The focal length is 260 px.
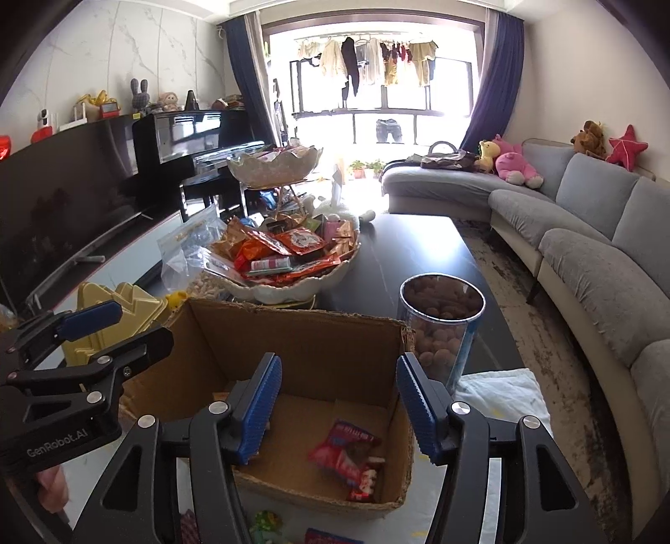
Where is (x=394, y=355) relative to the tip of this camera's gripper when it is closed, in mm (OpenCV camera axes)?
(50, 25, 99)

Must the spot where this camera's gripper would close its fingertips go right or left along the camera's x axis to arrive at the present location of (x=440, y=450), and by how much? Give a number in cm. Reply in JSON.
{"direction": "right", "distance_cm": 3.0}

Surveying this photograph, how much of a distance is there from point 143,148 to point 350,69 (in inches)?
92.83

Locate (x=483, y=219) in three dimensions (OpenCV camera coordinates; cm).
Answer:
(99.6, -47.6, 153.9)

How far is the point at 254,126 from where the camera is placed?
2.126 m

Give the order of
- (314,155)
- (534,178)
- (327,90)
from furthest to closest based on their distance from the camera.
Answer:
(327,90) > (534,178) > (314,155)

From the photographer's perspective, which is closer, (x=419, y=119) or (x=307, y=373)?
(x=307, y=373)

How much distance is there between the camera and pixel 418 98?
2756mm

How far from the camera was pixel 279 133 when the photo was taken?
2267mm

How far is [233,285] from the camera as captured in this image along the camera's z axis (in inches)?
14.07

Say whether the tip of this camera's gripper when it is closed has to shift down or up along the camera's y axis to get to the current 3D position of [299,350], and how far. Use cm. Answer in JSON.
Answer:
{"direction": "down", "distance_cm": 2.5}

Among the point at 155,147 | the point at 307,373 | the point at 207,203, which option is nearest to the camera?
the point at 307,373

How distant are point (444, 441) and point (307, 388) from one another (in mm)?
248

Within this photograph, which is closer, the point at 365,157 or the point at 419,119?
the point at 419,119

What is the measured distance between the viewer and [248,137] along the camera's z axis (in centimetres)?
223.2

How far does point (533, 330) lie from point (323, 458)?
3.580ft

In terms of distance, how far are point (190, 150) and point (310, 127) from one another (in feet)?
8.345

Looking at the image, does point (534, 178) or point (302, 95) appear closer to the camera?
point (534, 178)

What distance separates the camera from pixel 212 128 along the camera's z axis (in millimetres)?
1714

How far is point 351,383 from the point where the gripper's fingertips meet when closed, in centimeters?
15.3

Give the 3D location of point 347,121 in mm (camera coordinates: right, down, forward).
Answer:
(125, -2551, 3343)

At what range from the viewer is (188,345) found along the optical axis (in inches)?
9.78

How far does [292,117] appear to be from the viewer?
3350mm

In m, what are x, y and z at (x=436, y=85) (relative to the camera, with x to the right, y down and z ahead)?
(1.284, -2.683, 2.455)

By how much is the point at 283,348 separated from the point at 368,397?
0.114 meters

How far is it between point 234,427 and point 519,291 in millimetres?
1435

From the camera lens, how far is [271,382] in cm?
10.1
